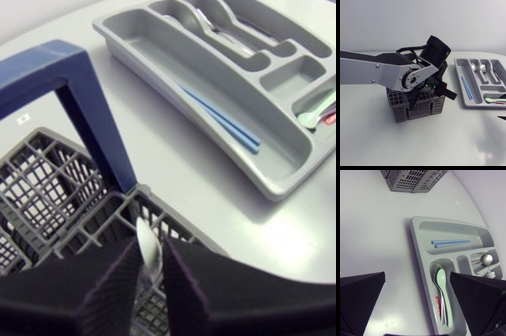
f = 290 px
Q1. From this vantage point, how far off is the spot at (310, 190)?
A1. 28.7cm

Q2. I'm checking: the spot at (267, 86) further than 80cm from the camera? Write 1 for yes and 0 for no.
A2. 0

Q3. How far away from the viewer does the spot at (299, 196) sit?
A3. 28.3cm

